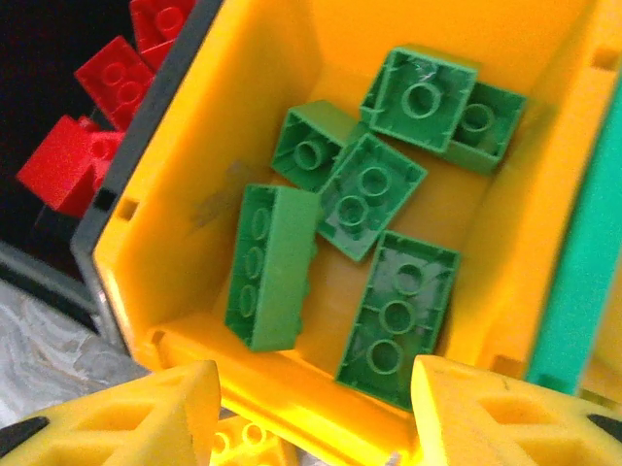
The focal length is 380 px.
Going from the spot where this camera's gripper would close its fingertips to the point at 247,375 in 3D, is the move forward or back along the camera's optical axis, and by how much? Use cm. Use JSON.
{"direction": "forward", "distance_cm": 4.1}

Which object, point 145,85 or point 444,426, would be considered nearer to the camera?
point 444,426

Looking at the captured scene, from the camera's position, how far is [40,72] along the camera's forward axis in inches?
7.44

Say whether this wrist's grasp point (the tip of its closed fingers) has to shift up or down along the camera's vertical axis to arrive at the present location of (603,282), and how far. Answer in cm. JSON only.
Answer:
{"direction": "up", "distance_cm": 2.4}

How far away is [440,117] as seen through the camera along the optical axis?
0.481 ft

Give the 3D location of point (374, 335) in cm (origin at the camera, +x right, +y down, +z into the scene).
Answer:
(2.5, 4.1, 15.2)

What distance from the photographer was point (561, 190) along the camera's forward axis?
0.10 meters

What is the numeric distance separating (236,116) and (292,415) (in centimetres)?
11.0

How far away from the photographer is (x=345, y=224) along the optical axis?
0.16 meters

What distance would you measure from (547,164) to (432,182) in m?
0.08

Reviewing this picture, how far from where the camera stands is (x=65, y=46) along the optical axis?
19.6 centimetres

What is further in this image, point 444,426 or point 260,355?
point 260,355

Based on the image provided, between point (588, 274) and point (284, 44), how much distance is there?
0.13m

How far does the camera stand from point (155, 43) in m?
0.18

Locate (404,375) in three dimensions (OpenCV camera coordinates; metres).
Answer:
(0.036, 0.055, 0.146)

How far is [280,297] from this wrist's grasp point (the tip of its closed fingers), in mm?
53

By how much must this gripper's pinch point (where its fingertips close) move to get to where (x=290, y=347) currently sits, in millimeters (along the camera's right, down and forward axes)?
(-10, 9, 56)

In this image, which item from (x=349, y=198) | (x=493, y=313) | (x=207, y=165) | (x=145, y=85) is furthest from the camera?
(x=145, y=85)

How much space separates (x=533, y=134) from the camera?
0.401 ft

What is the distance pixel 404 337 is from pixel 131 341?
10.5 centimetres

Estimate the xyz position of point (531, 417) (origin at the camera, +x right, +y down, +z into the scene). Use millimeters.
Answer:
(40, 34, 69)

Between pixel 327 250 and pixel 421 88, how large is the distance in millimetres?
80

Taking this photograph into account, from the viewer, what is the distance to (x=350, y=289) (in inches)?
6.87

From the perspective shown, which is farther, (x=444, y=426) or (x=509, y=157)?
(x=509, y=157)

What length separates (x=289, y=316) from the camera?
0.15 m

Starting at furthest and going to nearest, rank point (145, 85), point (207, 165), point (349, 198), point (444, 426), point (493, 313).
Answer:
1. point (145, 85)
2. point (349, 198)
3. point (207, 165)
4. point (493, 313)
5. point (444, 426)
